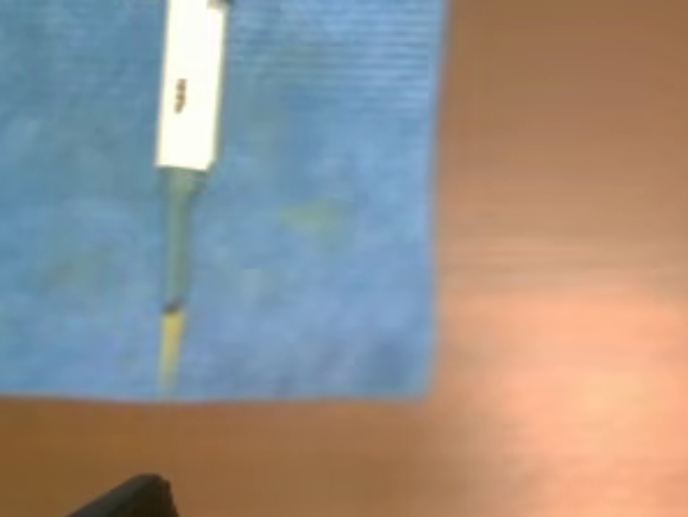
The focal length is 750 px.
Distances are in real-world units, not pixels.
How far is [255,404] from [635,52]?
33.2 centimetres

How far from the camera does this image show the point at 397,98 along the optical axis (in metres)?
0.481

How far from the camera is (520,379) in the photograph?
1.503 feet

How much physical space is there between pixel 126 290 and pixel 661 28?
381mm

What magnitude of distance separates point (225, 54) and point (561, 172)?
22.6 centimetres

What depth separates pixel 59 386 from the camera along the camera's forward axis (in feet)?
1.588

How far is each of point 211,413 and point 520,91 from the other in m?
0.278

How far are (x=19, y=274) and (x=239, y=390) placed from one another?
149 millimetres

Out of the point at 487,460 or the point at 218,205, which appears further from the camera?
the point at 218,205

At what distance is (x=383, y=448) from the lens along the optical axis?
46.2cm

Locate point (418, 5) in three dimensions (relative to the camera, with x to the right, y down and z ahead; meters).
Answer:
(0.049, -0.164, 0.485)

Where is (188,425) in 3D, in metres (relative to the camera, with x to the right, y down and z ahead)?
(-0.090, 0.099, 0.476)

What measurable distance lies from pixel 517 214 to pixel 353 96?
5.07 inches

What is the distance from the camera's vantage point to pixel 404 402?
1.521ft

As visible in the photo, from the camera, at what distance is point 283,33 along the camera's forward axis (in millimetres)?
492

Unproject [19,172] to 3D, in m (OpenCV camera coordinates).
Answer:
(-0.193, -0.053, 0.499)

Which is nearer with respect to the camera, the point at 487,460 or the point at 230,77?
the point at 487,460

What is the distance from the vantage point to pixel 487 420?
45.8cm

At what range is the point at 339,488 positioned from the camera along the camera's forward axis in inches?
18.22

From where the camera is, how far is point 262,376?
1.550 ft
